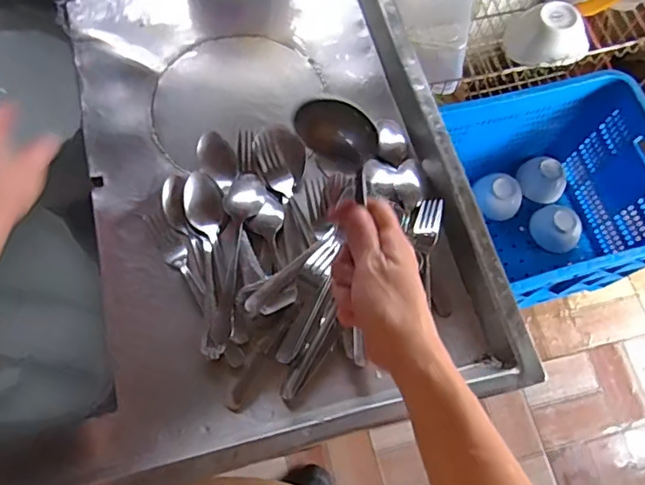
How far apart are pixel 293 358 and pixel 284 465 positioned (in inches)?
31.89

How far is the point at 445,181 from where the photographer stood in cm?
55.1

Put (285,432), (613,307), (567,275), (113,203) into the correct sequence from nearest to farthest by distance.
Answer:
(285,432), (113,203), (567,275), (613,307)

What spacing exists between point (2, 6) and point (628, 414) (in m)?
1.459

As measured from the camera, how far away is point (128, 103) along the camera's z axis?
59.0 centimetres

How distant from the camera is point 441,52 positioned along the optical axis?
89.2cm

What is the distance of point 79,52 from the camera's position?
603 millimetres

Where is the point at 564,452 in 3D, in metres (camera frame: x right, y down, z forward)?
(0.572, 0.496, 1.265)

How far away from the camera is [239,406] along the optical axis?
1.611ft

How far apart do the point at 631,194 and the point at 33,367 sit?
1.069m

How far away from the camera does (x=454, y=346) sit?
0.518 m

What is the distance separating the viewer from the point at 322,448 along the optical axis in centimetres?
122.2

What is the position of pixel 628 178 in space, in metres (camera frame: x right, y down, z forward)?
(0.606, -0.127, 1.061)

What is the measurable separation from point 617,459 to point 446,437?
3.746ft

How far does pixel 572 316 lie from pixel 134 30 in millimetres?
1210

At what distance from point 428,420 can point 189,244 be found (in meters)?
0.304

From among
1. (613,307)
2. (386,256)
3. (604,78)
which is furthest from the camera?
(613,307)

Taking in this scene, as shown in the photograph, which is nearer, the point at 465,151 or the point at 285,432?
the point at 285,432

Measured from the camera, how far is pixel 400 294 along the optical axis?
0.362m

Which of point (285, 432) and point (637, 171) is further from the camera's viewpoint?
point (637, 171)

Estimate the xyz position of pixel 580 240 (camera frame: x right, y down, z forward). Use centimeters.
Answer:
(57.2, -0.5, 118.3)

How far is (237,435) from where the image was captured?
0.475 m
